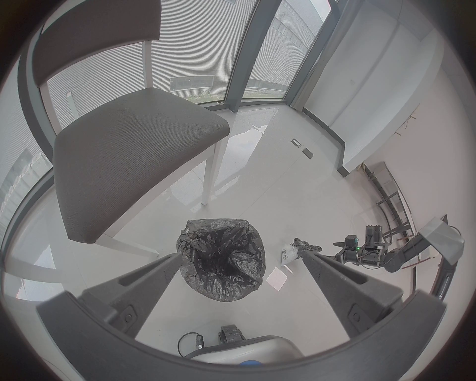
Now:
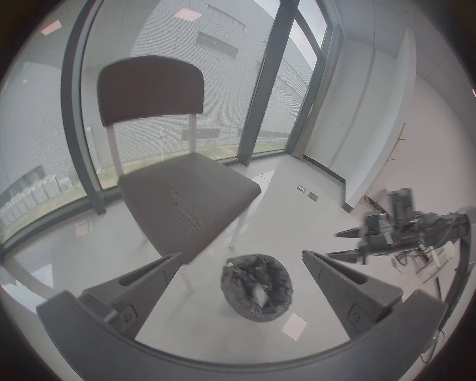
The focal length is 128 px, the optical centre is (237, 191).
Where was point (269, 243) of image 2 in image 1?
[250, 201]
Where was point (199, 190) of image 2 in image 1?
[127, 130]
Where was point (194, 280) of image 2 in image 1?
[161, 243]
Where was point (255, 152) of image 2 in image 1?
[245, 97]
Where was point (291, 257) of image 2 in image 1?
[272, 219]
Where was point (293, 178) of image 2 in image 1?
[287, 131]
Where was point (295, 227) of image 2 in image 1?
[283, 185]
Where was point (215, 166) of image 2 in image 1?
[168, 99]
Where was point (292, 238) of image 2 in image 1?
[278, 197]
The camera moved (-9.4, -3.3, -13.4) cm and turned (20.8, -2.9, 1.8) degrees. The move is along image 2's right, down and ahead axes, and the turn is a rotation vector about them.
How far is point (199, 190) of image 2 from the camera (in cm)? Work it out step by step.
Match in image 1: (127, 130)
Lens distortion: too large to triangulate
Estimated depth ≈ 35.6 cm
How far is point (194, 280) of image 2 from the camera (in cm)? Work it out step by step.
Match in image 1: (161, 243)
Lens distortion: too large to triangulate
Estimated depth ≈ 51.8 cm
